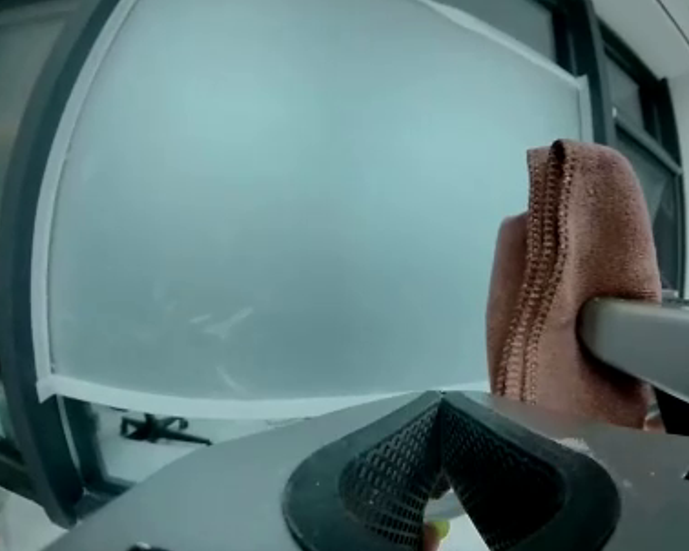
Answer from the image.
the cloth at (573, 269) depth	0.08 meters.
excess range of the spot at pixel (186, 336) relative to the spot at pixel (646, 285)	0.57 meters.
the spot at pixel (245, 93) camera distance	0.61 meters.
greater camera distance (the spot at pixel (226, 249), the spot at pixel (531, 13))	The spot at pixel (531, 13).
line length the spot at pixel (186, 336) to the cloth at (573, 269)	0.73 meters.
